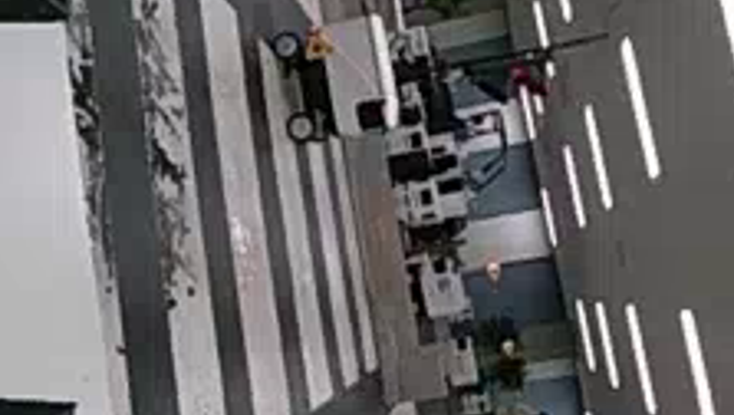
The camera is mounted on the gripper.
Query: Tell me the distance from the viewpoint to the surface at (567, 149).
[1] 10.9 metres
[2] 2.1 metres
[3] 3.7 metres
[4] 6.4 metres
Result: 1
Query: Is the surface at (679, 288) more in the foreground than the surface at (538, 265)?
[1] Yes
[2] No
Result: 1
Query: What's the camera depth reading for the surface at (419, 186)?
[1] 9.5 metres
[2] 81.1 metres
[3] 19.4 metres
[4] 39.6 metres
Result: 1
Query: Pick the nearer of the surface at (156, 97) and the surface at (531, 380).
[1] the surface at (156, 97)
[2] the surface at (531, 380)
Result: 1
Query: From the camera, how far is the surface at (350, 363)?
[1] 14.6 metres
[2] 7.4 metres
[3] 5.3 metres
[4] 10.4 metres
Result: 3
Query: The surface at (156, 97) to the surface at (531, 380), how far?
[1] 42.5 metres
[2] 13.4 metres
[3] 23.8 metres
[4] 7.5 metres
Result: 2
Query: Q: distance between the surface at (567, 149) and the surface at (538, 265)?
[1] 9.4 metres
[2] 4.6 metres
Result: 2
